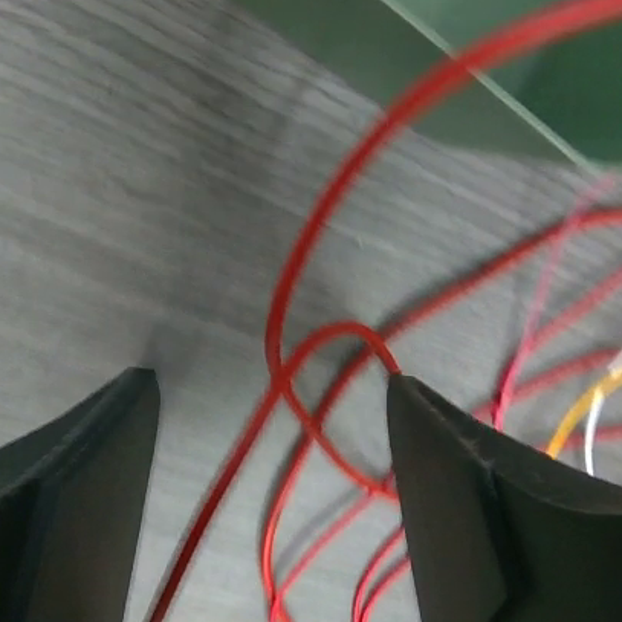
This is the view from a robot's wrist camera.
How far apart are the jaw tips and the green tray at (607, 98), in inches?
3.8
